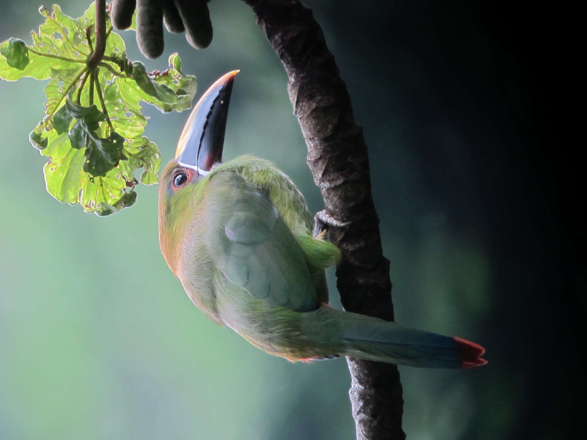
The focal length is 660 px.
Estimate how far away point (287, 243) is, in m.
0.454
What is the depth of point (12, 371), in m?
0.600
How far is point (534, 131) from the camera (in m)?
0.507
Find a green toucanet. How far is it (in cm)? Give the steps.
Position in the image: (269, 256)
Endpoints: (171, 162), (469, 366)
Span in the image = √((469 − 171)² + (366 − 162)²) = 361 px
True span ≈ 25.0 cm
Distance from the camera = focal length × true span ÷ span in the image = 660 × 25.0 ÷ 361 = 45.7 cm
